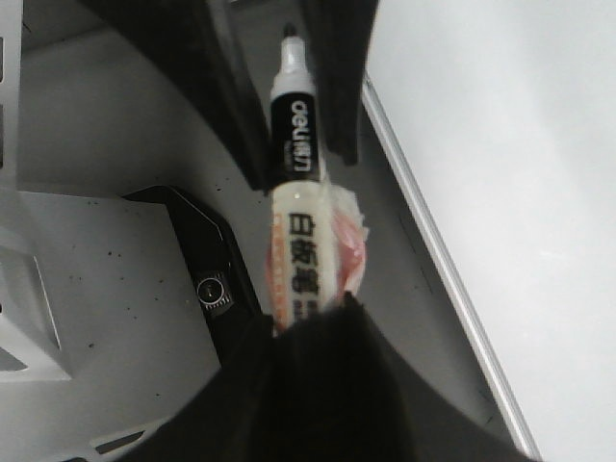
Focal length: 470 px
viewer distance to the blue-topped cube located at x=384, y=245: not visible
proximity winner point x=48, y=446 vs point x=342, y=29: point x=342, y=29
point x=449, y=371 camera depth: 0.90 metres
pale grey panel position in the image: x=105, y=318
